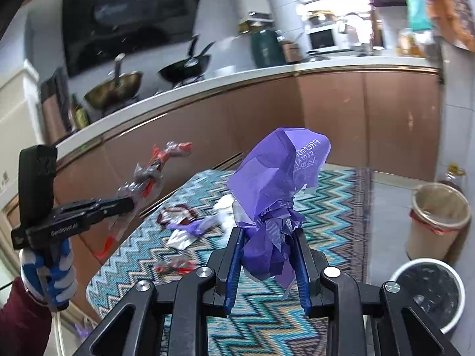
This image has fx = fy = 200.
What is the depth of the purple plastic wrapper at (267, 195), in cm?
9.9
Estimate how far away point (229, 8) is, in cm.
126.8
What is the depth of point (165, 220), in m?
0.482
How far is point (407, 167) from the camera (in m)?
1.031
